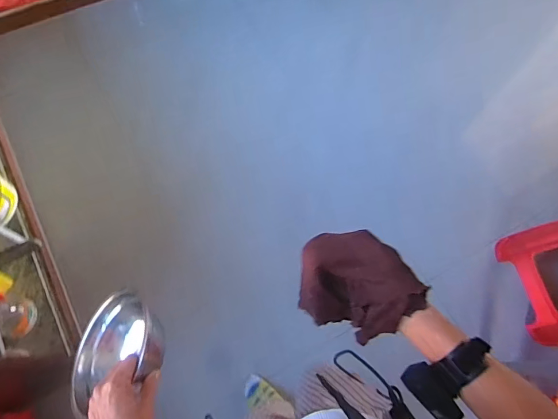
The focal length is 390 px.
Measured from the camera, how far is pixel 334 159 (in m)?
2.435

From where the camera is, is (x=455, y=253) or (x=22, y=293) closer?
(x=22, y=293)

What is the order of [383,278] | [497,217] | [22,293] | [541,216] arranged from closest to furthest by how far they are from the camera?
1. [383,278]
2. [22,293]
3. [541,216]
4. [497,217]

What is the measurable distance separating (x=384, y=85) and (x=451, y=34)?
0.404 meters

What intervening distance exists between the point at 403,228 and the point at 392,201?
0.585ft

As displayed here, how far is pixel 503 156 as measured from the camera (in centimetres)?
194.8

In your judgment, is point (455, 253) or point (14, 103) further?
point (455, 253)

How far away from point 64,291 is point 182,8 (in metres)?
1.531

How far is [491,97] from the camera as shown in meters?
1.987

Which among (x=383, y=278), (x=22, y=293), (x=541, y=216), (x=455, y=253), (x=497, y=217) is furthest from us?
(x=455, y=253)

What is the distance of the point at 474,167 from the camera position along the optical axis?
2.067m

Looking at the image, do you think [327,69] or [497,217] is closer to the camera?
[497,217]

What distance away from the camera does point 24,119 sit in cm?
155.0

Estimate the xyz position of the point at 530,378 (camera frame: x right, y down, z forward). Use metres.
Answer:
(0.811, 0.543, 1.284)

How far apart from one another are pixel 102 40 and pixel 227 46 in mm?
648

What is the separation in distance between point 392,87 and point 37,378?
2088 mm

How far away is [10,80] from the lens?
1.621 meters

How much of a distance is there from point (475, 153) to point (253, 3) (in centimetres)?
141.5

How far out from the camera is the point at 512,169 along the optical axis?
1910 millimetres

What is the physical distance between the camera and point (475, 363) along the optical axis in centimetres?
45.0

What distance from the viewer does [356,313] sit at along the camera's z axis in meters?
0.527

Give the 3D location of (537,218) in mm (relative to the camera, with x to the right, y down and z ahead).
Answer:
(1184, 43, 1824)

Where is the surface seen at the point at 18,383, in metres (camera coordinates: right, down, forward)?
(-0.768, 0.512, 1.152)
